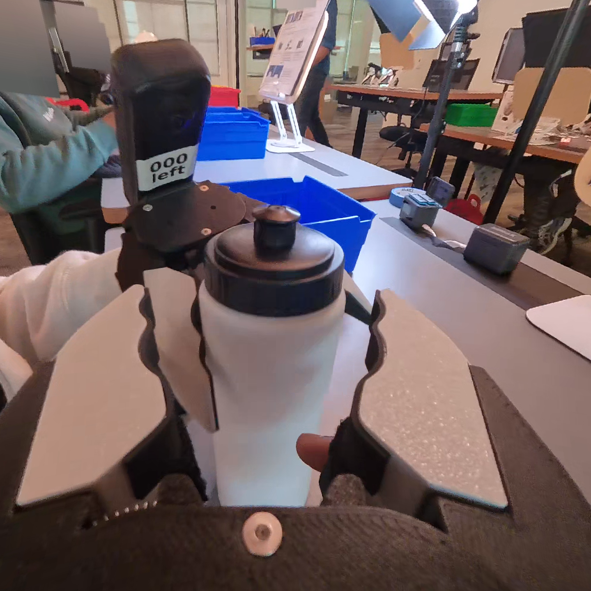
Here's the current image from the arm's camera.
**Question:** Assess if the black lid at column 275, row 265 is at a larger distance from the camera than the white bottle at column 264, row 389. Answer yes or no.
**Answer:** No.

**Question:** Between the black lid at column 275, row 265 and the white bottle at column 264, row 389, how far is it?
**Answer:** 58 mm.

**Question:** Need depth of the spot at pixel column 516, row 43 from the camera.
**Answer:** 2562 mm.

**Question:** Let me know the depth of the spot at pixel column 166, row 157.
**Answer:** 186 mm.

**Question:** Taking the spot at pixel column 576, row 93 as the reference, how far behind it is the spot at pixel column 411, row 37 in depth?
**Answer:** 839 mm.

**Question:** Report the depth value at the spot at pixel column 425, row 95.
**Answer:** 2217 mm.

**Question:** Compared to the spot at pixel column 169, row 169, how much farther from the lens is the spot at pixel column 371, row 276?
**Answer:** 357 mm.

